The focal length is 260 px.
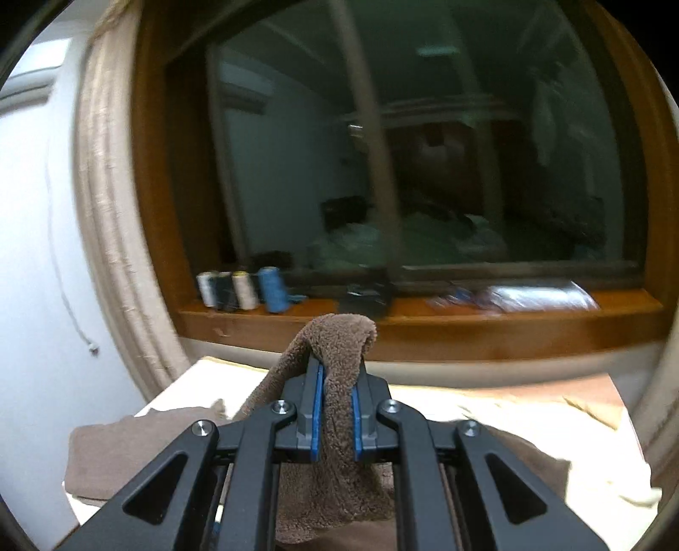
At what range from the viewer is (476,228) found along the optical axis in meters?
0.460

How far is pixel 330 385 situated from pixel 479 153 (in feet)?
1.694

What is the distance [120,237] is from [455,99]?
1.004 metres

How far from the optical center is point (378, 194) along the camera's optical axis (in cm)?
51.6

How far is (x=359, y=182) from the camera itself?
532 millimetres

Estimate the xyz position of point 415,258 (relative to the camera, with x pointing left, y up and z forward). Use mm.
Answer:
(-170, 61, 537)

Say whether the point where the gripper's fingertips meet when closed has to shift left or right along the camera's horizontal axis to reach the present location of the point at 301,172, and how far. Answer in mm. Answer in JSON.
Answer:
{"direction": "left", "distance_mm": 83}

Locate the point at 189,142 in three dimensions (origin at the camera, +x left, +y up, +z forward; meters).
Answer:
(0.545, 0.538, 0.741)

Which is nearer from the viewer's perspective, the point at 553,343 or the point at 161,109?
the point at 553,343

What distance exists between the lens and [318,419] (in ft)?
0.255

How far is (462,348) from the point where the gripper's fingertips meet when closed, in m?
0.425

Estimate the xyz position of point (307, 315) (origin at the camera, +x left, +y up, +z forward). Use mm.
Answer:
(66, -66, 595)

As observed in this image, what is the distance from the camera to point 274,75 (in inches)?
19.89

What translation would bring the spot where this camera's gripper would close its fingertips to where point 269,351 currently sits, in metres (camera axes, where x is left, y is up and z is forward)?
(0.180, -0.137, 0.539)

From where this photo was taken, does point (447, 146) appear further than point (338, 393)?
Yes

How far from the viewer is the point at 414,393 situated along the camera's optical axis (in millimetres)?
518

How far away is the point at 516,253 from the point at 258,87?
2.507 ft

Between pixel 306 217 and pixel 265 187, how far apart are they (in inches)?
5.95

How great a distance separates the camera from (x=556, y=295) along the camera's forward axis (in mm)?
397

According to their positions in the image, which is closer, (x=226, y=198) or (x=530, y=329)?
(x=530, y=329)

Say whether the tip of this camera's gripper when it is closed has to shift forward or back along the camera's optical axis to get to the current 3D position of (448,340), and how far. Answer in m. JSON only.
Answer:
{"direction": "forward", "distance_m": 0.341}

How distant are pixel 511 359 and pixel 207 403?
0.719 meters

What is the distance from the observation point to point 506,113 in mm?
339

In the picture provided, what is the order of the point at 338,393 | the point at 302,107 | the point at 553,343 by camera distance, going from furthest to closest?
the point at 302,107, the point at 553,343, the point at 338,393

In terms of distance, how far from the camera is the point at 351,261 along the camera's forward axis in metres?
0.605

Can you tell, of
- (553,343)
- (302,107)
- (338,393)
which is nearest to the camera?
(338,393)

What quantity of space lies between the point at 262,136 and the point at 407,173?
1.290 feet
